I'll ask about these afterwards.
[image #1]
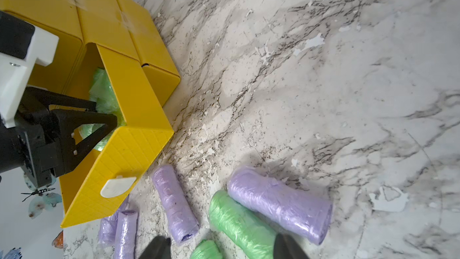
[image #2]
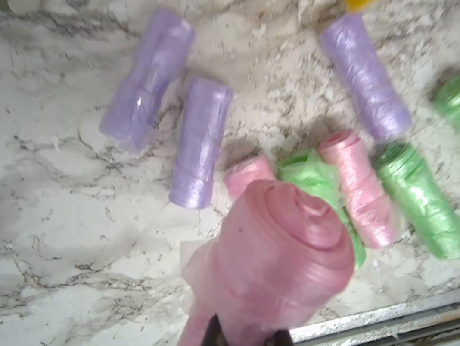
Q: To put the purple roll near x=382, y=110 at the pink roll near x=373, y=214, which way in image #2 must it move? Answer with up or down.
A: down
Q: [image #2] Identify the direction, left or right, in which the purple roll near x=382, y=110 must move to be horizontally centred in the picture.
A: left
